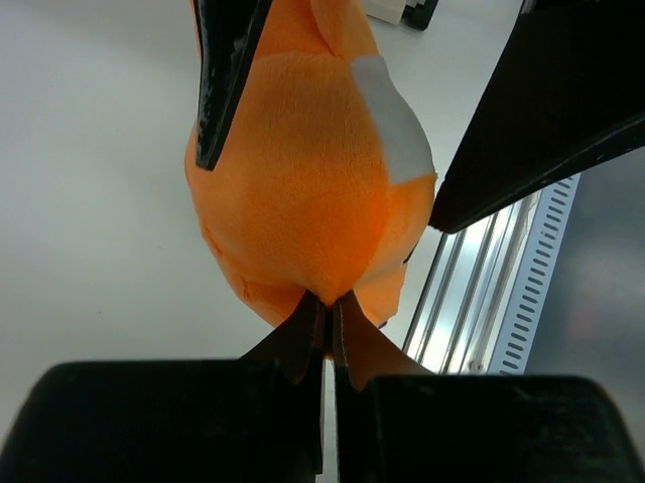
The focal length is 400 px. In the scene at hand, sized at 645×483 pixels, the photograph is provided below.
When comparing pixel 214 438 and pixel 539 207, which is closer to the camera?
pixel 214 438

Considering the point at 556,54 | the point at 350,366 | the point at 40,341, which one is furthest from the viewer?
the point at 40,341

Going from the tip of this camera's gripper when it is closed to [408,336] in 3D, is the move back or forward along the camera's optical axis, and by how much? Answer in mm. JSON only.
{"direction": "forward", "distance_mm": 267}

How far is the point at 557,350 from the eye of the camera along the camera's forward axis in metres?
0.43

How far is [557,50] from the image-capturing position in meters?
0.11

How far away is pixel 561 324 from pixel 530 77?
39.7 cm

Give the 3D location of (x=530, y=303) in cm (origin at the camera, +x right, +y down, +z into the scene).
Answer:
(22.4, 6.8, 43.1)

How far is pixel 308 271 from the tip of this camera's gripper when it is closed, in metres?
0.04

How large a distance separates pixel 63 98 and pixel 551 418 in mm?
521

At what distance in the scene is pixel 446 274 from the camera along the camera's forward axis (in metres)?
0.43

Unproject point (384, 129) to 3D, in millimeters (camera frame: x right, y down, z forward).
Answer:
(16, -32, 113)

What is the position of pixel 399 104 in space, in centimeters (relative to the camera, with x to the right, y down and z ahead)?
(2.3, -4.4, 12.4)

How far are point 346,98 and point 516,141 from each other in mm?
53

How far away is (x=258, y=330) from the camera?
404mm

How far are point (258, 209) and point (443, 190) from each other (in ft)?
0.22

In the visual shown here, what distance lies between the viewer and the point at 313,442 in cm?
6.6

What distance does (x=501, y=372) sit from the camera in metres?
0.03

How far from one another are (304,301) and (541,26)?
110mm

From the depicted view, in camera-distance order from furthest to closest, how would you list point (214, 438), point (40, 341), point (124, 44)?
point (124, 44) > point (40, 341) > point (214, 438)

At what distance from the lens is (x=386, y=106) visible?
0.12 metres

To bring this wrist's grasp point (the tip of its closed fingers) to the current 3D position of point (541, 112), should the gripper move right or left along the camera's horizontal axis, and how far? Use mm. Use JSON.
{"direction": "right", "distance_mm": 60}

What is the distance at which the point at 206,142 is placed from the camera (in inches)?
3.91

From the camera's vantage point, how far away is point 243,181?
0.386ft

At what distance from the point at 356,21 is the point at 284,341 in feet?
0.34

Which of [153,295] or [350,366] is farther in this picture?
[153,295]

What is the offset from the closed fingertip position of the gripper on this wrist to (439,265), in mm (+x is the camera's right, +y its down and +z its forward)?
(121, 6, 280)
